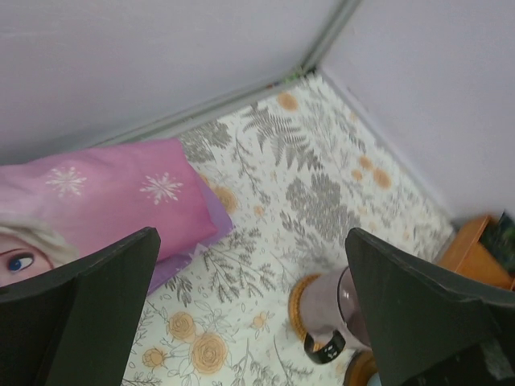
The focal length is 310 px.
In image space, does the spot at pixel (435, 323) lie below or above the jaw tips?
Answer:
The spot at pixel (435, 323) appears below the jaw tips in the photo.
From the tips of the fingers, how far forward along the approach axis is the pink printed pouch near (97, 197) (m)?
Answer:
Close to 0.12 metres.
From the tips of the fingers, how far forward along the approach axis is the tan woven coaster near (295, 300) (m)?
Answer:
Close to 0.07 metres.
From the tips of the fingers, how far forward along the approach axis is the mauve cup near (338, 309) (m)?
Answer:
Close to 0.03 metres.
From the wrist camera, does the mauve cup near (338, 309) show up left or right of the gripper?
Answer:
The mauve cup near (338, 309)? right.
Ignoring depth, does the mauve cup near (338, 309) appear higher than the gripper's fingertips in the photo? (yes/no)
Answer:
No.
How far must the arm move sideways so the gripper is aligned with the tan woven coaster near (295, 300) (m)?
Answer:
0.05 metres right, approximately.
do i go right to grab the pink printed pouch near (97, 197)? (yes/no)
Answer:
No
